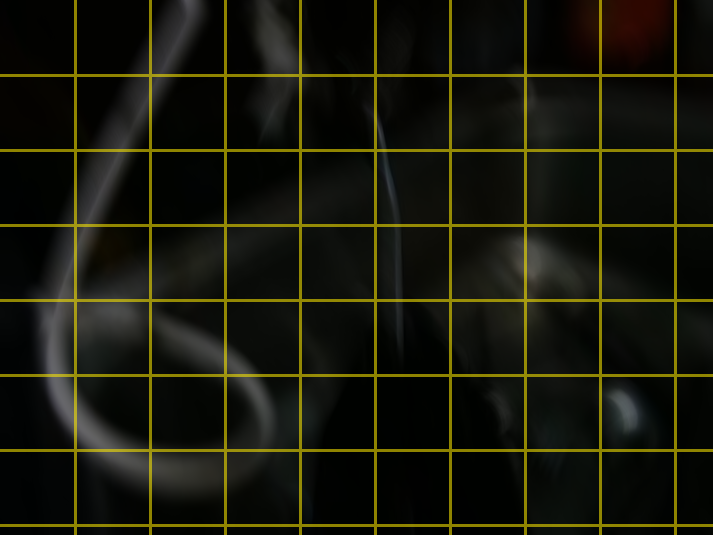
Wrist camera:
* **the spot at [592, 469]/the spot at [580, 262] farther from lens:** spot at [580, 262]
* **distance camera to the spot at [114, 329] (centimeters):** 30.2
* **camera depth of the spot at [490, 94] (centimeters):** 48.7
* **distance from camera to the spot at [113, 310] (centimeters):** 30.7
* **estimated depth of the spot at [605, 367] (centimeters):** 45.2
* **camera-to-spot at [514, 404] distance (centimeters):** 44.0
